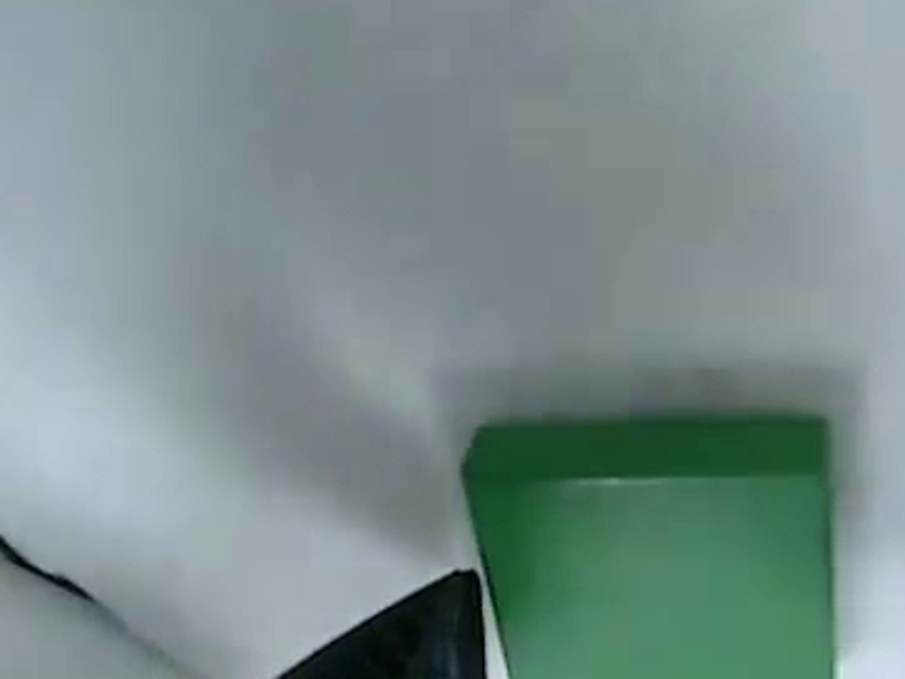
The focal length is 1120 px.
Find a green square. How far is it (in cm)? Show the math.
Pixel: (660, 570)
Opposite edges: (486, 573), (834, 573)
Span in pixels = 834 - 486 = 348 px
Physical span ≈ 3.5 cm
Depth = focal length * physical span / span in pixels = 1120 * 3.5 / 348 = 11.3 cm
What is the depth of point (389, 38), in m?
0.097
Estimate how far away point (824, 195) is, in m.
0.097
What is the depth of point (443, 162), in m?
0.102
